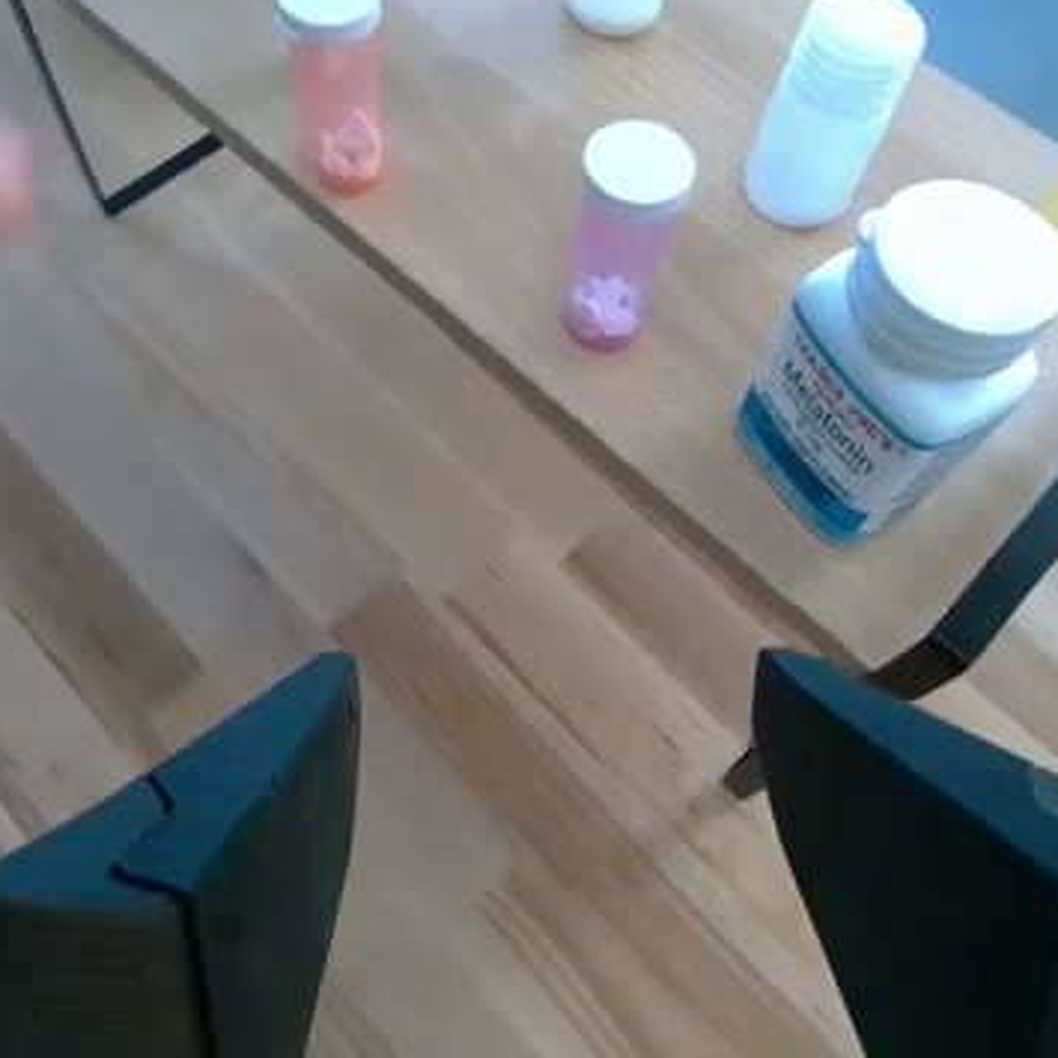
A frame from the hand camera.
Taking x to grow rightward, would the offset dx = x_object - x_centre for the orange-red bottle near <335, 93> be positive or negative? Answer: Negative.
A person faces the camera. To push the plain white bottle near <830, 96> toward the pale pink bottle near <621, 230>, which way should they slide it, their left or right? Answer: Right.
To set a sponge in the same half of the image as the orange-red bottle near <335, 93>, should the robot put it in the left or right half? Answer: Left.
